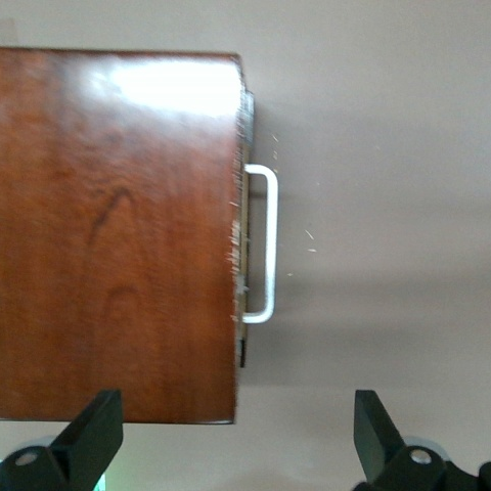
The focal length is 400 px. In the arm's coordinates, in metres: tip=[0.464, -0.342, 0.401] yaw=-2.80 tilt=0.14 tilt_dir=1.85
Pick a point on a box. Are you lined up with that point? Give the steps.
Box: pixel (98, 226)
Spot straight below the gripper: (258, 229)
Offset right in the image ≈ -0.137 m
Offset up in the image ≈ 0.042 m
Image right, in the arm's axes = (cos(yaw), sin(yaw)) = (cos(-2.80), sin(-2.80)) = (-0.942, -0.335)
Image up, in the arm's axes = (-sin(yaw), cos(yaw)) = (0.335, -0.942)
Move = offset right · image right + offset up · image up = -0.137 · (-0.942, -0.335) + 0.042 · (0.335, -0.942) = (0.143, 0.006) m
Target = tip + move = (0.464, -0.342) + (0.143, 0.006) = (0.607, -0.336) m
Distance to move = √(0.143² + 0.006²) = 0.143 m
Lined up (within 0.02 m)? 0.143 ≥ 0.02, so no
